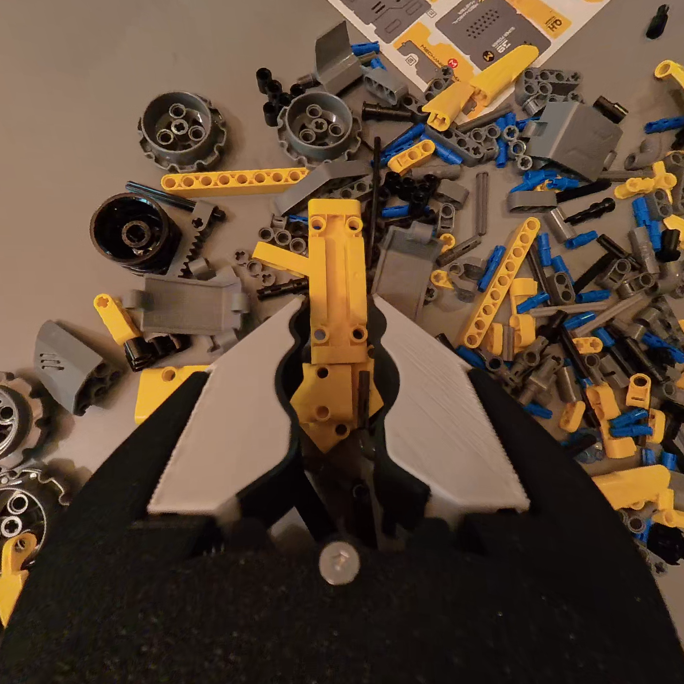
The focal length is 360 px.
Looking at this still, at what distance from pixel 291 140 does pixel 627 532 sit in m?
0.172

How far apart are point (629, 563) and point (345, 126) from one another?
18.0 cm

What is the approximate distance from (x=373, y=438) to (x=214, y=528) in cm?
9.9

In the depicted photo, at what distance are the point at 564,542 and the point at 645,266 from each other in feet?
0.572

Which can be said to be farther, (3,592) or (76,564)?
(3,592)

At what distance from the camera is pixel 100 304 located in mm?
152

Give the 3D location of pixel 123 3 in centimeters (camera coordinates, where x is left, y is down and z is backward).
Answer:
(11.0, -17.0, -17.5)

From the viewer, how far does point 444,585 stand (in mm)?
50

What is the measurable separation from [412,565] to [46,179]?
0.213 metres

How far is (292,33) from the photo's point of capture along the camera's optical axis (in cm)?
18.0

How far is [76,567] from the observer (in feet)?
0.182

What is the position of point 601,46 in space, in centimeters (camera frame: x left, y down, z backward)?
(-14.2, -16.2, -19.1)

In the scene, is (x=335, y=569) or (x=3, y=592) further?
(x=3, y=592)

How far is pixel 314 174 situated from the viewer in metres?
0.156

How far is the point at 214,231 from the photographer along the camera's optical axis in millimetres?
166

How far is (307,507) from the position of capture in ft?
0.477

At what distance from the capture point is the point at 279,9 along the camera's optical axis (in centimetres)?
18.1

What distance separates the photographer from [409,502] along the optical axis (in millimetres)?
71

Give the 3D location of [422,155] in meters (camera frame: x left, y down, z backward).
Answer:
(-0.039, -0.090, -0.169)

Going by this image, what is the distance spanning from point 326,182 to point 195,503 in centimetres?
13.6
